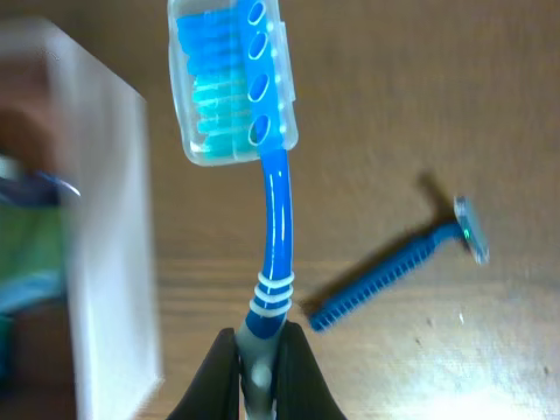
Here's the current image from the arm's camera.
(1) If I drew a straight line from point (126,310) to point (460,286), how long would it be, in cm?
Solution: About 20.0 cm.
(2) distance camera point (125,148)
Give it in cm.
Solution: About 20.8 cm.
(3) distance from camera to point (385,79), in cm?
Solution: About 24.8 cm.
